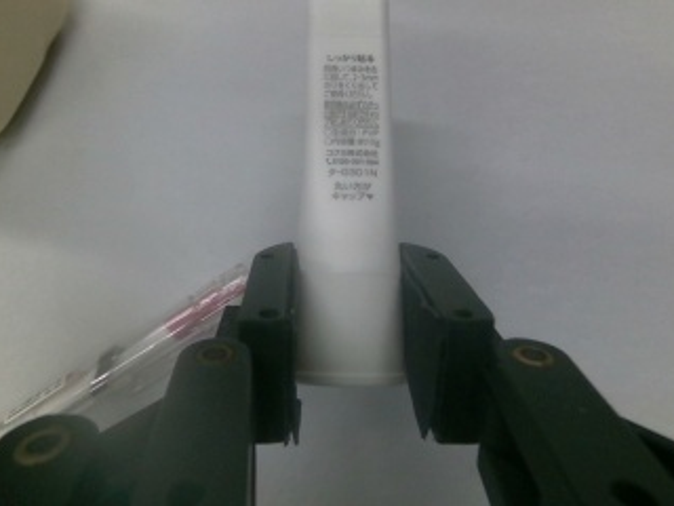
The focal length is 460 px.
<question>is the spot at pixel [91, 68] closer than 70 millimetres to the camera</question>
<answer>no</answer>
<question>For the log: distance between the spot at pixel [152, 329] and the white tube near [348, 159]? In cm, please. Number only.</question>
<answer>8.2</answer>
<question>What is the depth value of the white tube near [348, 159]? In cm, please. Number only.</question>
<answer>9.5</answer>
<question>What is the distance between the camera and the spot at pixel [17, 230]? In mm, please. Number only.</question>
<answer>147</answer>
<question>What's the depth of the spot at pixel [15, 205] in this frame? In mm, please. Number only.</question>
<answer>150</answer>
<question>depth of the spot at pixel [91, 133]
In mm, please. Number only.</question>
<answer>154</answer>
